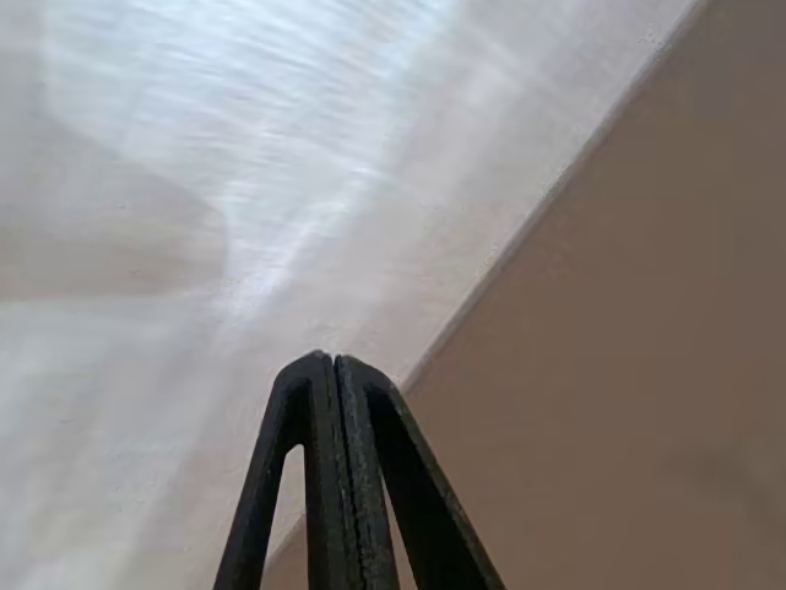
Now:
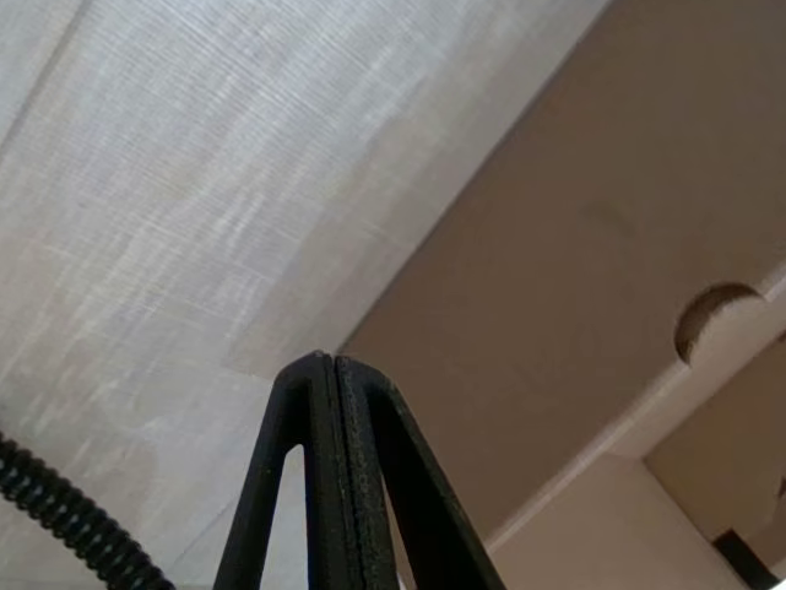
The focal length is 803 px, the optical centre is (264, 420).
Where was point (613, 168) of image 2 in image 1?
[702, 362]
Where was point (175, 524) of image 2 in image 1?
out of view
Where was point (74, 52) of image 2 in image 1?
out of view
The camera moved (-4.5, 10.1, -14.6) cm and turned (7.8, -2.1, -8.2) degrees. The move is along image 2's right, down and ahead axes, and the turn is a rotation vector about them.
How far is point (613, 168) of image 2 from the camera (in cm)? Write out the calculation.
In image 1: (702, 362)
Lens distortion: small
Corrected for the turn = (702, 362) rotated by (-7.8, 2.1, 8.2) degrees = (739, 538)
Shift in y = 538 - 168 = 370 px
Pixels from centre = 538 - 420 = 118 px
Depth = (focal length · move down - pixels from centre · move ahead) / shift = (803 · 10.1 - 118 · (-14.6)) / 370 = (8110.3 - (-1722.8)) / 370 = 9833.1 / 370 = 26.6 cm
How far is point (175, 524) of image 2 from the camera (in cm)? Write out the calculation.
In image 1: out of view, so can't triangulate
Estimated depth ≈ 41.4 cm
